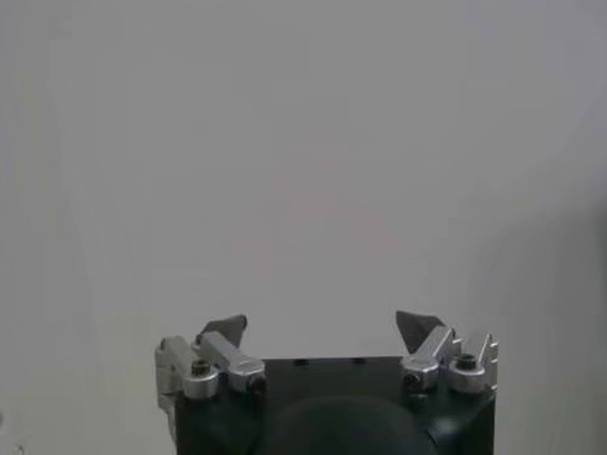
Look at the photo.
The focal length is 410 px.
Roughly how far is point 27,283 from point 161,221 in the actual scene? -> Roughly 17 centimetres
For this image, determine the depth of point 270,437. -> Roughly 12 centimetres
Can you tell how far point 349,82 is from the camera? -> Roughly 53 centimetres
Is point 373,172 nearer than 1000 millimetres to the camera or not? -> Yes
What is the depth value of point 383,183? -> Roughly 51 centimetres
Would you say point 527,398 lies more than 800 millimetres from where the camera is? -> No
